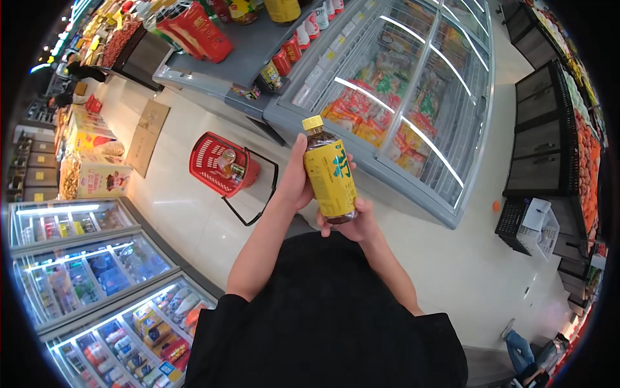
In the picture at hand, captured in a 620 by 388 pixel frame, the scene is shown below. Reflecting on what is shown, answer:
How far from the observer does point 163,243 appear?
1.571m

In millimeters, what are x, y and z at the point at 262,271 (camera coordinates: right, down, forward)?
(-87, 137, 344)

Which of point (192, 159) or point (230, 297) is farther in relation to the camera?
point (192, 159)

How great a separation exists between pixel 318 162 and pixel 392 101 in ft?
3.311

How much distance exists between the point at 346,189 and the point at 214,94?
66.7cm

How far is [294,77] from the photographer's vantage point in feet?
1.886

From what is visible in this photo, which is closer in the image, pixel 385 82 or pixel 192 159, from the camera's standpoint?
pixel 385 82

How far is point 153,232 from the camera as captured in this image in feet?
5.211

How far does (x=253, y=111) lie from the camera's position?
0.606 metres

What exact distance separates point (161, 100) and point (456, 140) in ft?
8.789

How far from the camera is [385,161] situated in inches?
22.35

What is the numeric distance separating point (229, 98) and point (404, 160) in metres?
0.891

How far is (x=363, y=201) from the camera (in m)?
0.304

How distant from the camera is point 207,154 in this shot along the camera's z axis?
130.6 centimetres

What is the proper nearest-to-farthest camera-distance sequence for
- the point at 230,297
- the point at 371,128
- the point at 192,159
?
1. the point at 230,297
2. the point at 371,128
3. the point at 192,159

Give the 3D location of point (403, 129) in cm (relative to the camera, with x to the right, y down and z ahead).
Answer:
(55.2, -39.9, 102.1)

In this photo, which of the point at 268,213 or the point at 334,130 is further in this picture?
the point at 334,130

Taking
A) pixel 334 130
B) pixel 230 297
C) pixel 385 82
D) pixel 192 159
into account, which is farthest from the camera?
pixel 192 159

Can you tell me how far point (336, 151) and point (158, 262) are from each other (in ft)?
6.559

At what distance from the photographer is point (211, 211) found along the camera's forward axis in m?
1.619

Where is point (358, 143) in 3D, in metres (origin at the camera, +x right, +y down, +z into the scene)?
(0.149, -0.163, 0.577)

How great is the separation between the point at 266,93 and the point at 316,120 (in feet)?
1.346

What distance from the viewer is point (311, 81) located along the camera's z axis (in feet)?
1.986
